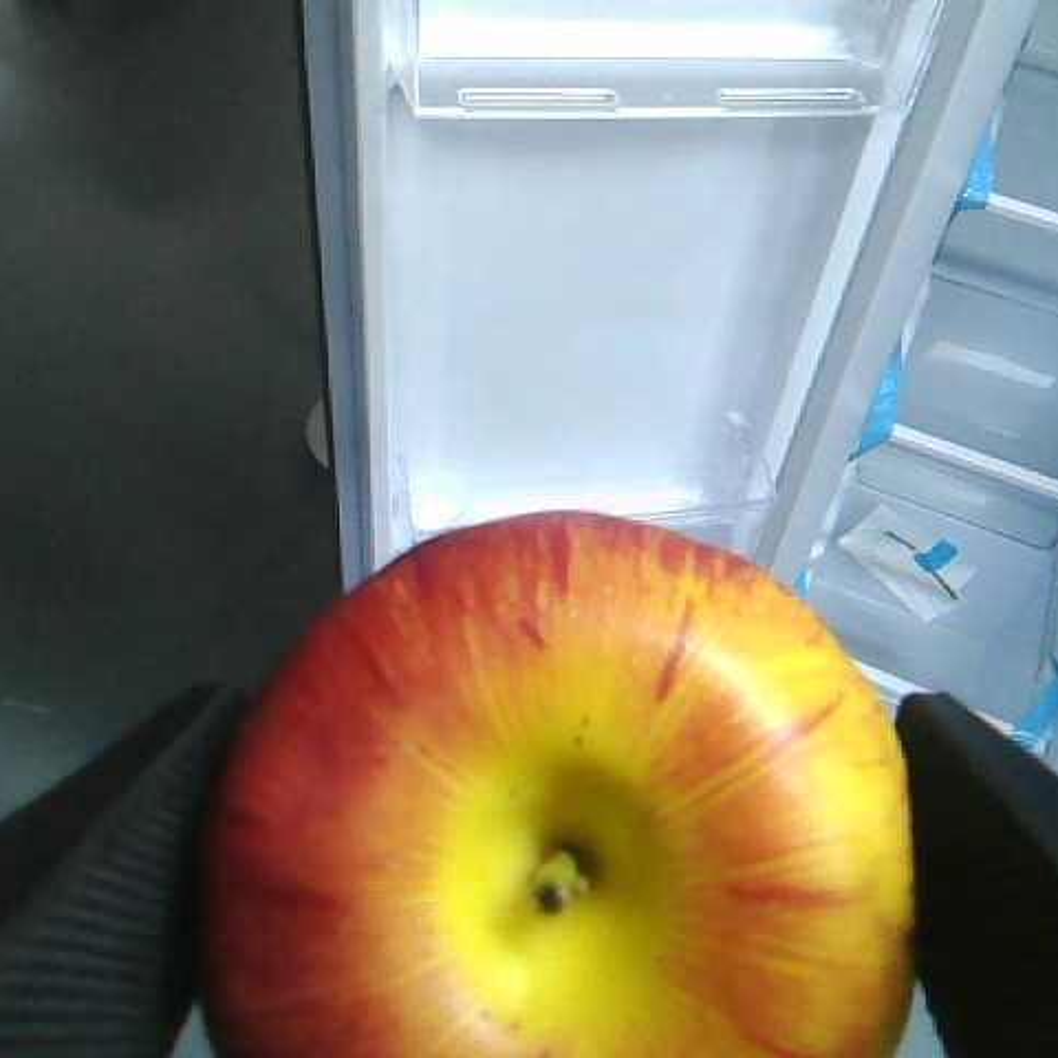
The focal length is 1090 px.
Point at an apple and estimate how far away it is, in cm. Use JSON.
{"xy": [563, 799], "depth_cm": 9.8}
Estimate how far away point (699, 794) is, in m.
0.096
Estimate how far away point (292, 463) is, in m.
1.819
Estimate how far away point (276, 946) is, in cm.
9.2
